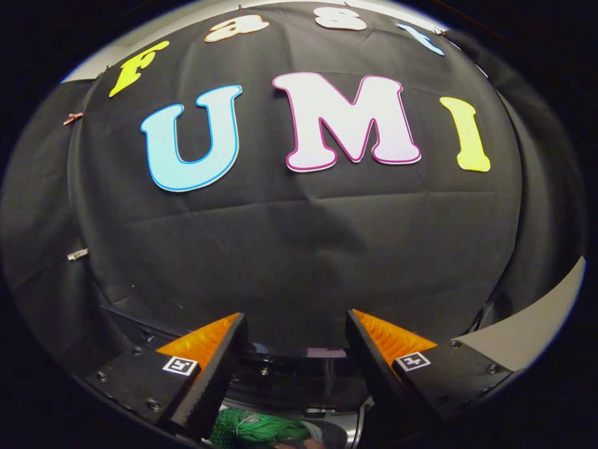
Which one's further back, the spot at pixel <331, 143> or the spot at pixel <424, 308>? -> the spot at pixel <424, 308>
Give the depth of the spot at pixel <435, 194> relative to the camera. -> 45.4 centimetres
The spot at pixel <232, 285> from the spot at pixel <435, 194>, distance? -> 62.5 centimetres
quick q: the spot at pixel <440, 202> farther from cam than the spot at pixel <245, 308>? Return a boolean. -> false
From this vantage point, how far off is the spot at pixel <144, 128>? -> 41.6 centimetres
